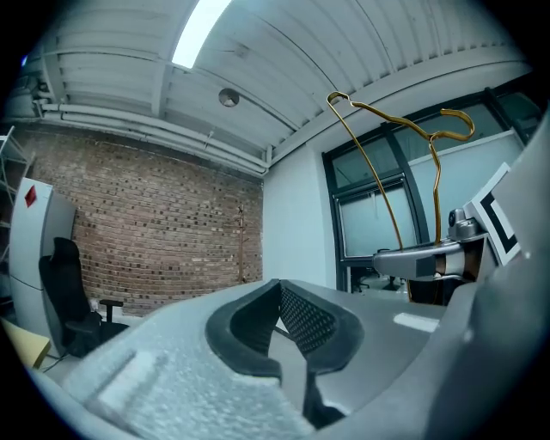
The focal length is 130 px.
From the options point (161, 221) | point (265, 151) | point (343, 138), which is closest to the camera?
point (161, 221)

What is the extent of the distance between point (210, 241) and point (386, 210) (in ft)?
6.68

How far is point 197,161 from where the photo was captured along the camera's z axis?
1.53 metres

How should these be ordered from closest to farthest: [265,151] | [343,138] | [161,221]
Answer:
[161,221]
[343,138]
[265,151]

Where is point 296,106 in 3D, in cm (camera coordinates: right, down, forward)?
(22.2, -126.6, 118.8)

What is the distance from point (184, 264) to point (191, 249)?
0.19 m

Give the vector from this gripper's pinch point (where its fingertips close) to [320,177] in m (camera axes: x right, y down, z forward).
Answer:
(0.498, -0.523, 1.312)

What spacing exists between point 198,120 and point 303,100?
1326 millimetres

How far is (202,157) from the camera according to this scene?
1575mm

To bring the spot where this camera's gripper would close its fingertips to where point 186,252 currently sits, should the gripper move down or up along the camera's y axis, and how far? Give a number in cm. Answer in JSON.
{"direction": "down", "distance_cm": 34.8}

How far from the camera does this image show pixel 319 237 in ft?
4.22

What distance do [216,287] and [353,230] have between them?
179.3 cm

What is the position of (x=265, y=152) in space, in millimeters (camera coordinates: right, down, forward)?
(-181, -1052, 1945)

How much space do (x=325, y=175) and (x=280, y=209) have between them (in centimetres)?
73.9

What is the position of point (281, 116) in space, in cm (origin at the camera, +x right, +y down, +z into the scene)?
(6.1, -122.1, 132.1)

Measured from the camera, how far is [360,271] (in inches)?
52.15

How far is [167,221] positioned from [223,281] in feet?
3.34

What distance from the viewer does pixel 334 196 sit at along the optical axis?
4.743ft

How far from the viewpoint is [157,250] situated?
3.637ft

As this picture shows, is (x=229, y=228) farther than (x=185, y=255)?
Yes

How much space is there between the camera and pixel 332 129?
127.4cm

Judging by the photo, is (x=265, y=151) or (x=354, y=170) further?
(x=265, y=151)

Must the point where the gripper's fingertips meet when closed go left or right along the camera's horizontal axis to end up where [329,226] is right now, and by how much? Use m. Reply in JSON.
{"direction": "right", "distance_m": 0.569}

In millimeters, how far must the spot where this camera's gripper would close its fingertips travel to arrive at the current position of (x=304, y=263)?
1376

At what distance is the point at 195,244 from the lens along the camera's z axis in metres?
1.40

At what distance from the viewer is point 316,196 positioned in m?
1.37

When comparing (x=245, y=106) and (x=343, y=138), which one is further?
(x=343, y=138)
